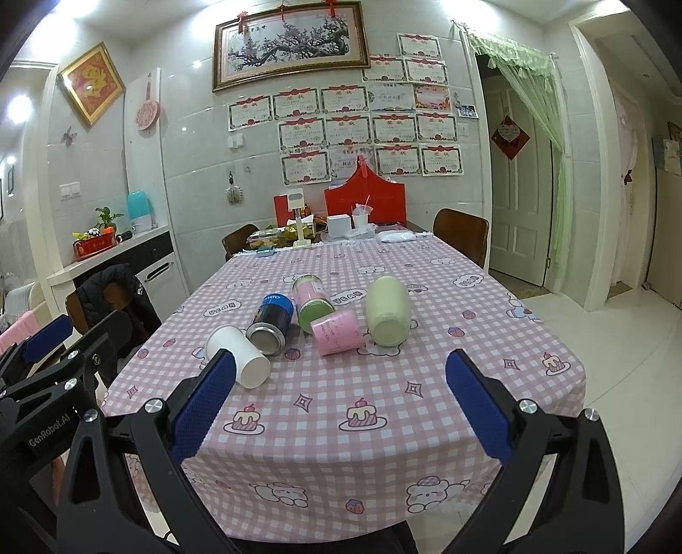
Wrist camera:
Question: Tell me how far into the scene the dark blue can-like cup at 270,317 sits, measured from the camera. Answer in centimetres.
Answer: 40.4 centimetres, roughly.

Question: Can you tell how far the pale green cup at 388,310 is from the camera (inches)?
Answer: Somewhere near 15.1 inches.

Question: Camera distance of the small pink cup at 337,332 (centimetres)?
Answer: It's about 37.8 centimetres away.

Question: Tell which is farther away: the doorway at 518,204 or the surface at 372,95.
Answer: The doorway at 518,204, I'd say.

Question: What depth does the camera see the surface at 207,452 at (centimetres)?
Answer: About 23.6 centimetres.

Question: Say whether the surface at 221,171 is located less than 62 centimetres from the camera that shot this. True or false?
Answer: false

